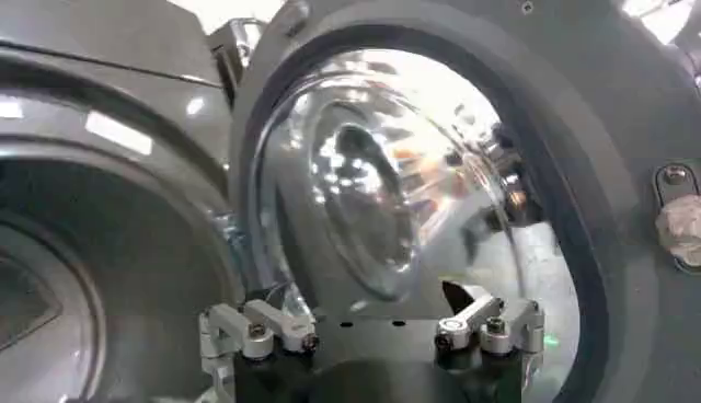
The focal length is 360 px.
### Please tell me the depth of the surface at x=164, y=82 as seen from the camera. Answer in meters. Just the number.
0.526

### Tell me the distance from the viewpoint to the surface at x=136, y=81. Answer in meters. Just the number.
0.482

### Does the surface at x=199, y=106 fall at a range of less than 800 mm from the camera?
Yes.

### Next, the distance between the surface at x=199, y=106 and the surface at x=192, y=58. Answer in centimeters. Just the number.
9.0

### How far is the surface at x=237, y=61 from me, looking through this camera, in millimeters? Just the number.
684

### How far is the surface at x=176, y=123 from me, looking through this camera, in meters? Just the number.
0.514

